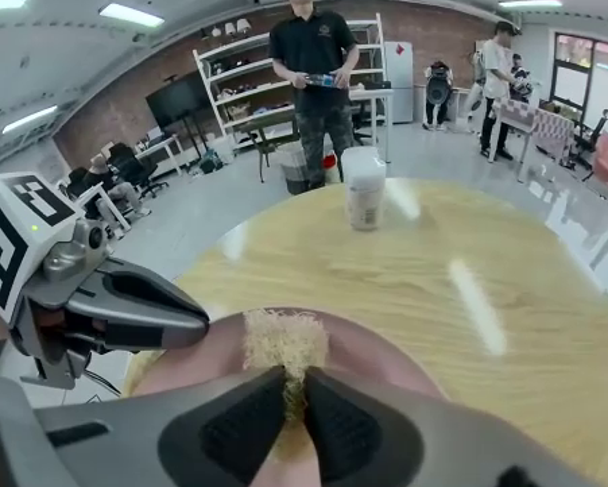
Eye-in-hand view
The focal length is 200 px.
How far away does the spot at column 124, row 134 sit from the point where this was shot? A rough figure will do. 3.5 metres.
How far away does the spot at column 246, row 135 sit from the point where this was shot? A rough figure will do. 3.9 metres.
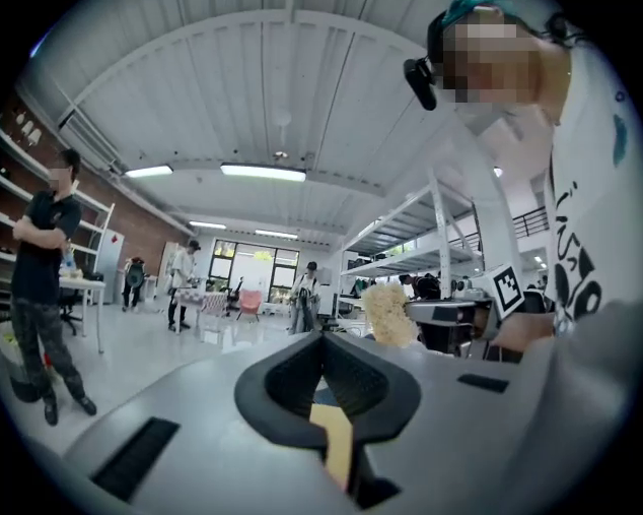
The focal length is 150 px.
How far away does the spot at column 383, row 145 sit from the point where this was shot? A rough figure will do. 1.6 metres.
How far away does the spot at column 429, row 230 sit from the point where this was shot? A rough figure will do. 1.6 metres.
